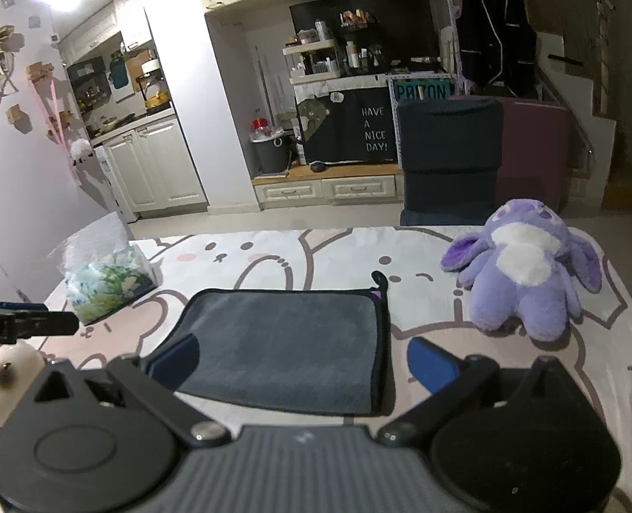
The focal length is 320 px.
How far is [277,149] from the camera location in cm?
214.0

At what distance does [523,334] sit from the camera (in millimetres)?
336

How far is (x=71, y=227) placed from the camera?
0.949 meters

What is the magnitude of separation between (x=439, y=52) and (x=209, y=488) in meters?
2.407

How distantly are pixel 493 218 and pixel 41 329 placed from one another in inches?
21.38

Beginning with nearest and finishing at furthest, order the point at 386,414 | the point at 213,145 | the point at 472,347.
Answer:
the point at 386,414 → the point at 472,347 → the point at 213,145

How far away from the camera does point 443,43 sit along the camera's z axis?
1.629 meters

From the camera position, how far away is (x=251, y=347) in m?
0.392

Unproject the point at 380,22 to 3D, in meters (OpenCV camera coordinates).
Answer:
(0.449, -1.570, 1.717)

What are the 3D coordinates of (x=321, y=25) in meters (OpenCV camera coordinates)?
(0.050, -1.420, 1.613)

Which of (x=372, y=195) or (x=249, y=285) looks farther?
(x=372, y=195)

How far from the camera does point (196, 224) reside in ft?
7.931

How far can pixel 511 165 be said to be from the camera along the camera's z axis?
1.476 m

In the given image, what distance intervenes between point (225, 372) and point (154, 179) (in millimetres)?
2565

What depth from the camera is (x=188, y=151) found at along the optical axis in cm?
221.5

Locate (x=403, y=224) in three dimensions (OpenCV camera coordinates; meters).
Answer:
(0.322, -0.119, 1.160)

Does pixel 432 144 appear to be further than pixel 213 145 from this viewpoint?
No

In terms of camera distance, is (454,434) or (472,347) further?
(472,347)

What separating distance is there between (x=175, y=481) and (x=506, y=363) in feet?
1.237

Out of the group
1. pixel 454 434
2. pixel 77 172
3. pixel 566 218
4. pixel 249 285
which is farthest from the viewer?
pixel 566 218

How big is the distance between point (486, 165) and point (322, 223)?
1.208 m

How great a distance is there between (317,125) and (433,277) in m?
1.794

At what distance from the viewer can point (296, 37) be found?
1.743 meters
